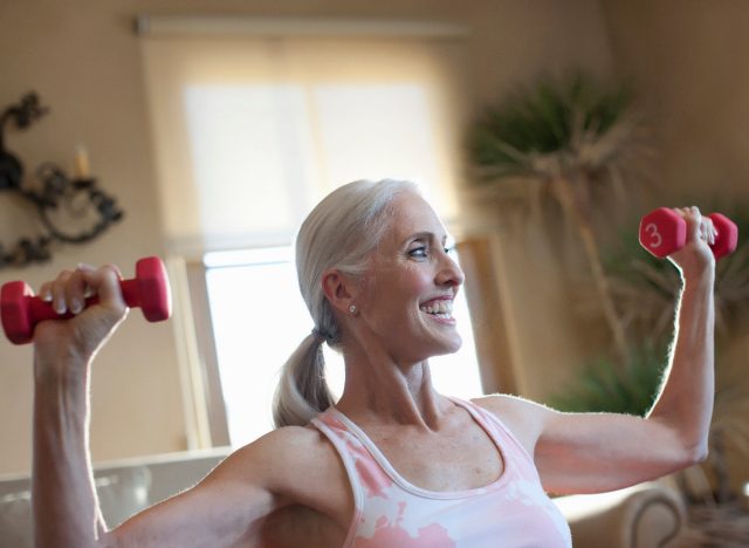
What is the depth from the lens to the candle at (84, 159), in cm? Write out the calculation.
Opposite edges: (80, 144), (84, 178)
Physical size parallel to the image plane ≈ 14.1 cm
Size in the image = √((84 - 80)² + (178 - 144)²) = 34 px
Focal length ≈ 990 px
Depth = focal length · physical size / size in the image = 990 · 14.1 / 34 = 410.6 cm
